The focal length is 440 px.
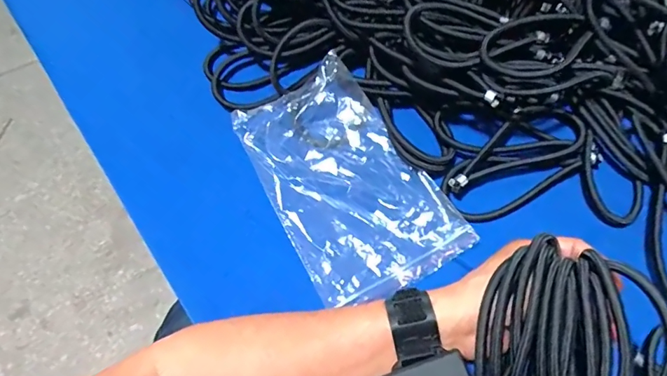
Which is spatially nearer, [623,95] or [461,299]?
[461,299]

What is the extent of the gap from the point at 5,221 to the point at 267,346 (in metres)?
1.263

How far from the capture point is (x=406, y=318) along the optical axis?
1.093 ft

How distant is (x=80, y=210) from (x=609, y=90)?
1261mm

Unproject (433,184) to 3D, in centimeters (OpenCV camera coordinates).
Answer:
(10.0, -0.4, 44.2)

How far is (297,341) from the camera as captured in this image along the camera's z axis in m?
0.332

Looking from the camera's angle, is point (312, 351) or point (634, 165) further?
point (634, 165)

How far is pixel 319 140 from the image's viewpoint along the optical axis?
0.463m

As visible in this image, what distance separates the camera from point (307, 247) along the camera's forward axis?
0.415m

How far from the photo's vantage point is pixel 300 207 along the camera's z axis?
0.422 meters

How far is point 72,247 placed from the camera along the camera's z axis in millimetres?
1181

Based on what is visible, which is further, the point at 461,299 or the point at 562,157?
the point at 562,157

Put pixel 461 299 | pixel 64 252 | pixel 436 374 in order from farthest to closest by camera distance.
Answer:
pixel 64 252 > pixel 461 299 > pixel 436 374

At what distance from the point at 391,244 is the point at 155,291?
0.896m

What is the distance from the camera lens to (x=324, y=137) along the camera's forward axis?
1.521 feet

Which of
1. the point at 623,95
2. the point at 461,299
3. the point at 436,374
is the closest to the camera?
the point at 436,374

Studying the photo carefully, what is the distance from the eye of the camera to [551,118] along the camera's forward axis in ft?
1.613

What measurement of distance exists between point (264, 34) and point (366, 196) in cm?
21.8

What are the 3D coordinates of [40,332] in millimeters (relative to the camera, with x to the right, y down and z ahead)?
(-701, 344, 1055)

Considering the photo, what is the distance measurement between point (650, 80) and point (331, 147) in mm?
358

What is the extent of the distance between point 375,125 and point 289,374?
0.260 m

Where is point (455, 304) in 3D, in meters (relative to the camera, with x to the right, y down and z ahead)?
(0.095, 0.091, 0.344)

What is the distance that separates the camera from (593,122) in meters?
0.473
